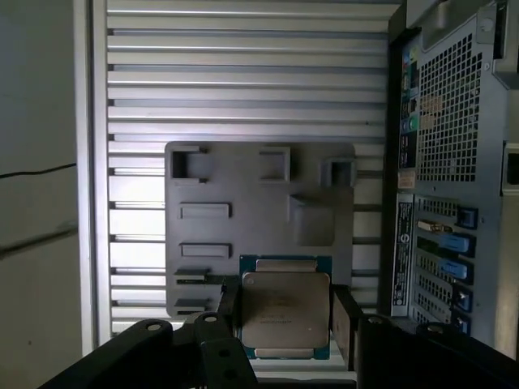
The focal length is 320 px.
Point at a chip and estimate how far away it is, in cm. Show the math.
Location: (285, 304)
Opposite edges: (284, 348), (286, 272)
Apparent size = √((286 − 284)² + (348 − 272)²) = 76 px
True size ≈ 3.8 cm
Depth = focal length × true size / apparent size = 320 × 3.8 / 76 = 16.0 cm
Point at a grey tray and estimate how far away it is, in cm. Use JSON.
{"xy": [244, 235], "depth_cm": 37.2}
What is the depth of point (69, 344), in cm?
125.0
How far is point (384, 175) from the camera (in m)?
0.360
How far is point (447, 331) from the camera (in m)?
0.108
